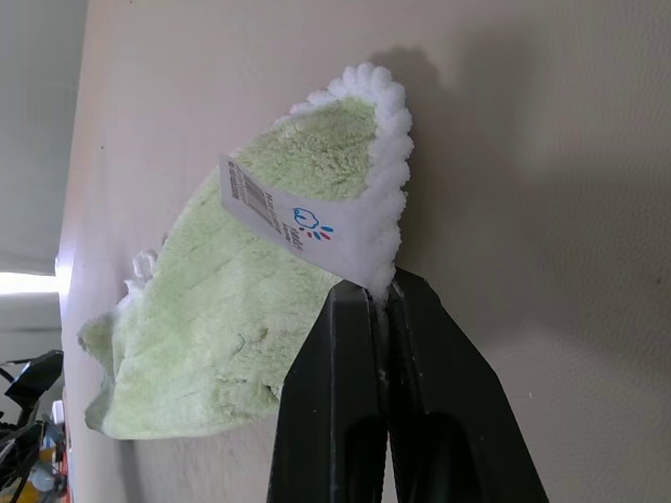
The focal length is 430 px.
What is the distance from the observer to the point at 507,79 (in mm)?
99

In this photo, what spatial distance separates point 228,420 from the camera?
0.146m

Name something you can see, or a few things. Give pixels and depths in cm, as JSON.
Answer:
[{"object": "white label tag", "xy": [299, 224], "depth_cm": 9.9}]

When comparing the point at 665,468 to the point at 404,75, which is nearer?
the point at 665,468

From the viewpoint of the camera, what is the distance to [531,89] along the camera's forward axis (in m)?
0.095

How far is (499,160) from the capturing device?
0.101 metres

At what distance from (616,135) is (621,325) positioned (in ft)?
0.124

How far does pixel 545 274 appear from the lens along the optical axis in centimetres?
9.5

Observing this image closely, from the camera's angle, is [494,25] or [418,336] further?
[494,25]

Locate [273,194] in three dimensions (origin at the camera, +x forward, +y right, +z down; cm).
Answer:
(10.6, -1.5, -1.4)

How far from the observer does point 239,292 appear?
0.457ft

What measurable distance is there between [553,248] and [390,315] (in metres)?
0.042

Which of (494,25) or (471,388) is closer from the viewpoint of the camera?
(471,388)

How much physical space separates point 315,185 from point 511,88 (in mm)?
55

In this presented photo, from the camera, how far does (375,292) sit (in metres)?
0.082

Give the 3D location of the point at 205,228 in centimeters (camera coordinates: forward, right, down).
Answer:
(15.8, -4.8, -0.8)

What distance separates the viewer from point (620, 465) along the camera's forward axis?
0.283ft
